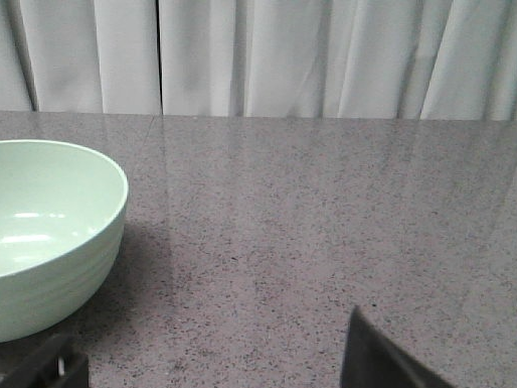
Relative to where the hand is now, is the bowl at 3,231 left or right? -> left
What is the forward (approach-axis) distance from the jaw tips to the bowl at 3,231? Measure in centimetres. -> 31.9
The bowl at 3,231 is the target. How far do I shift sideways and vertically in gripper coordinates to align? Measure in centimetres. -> 18.5 to the left / 8.7 down
